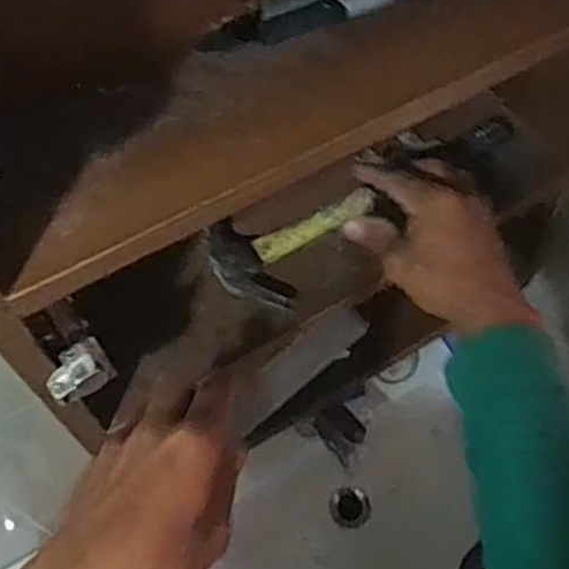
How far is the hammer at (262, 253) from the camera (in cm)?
61.4
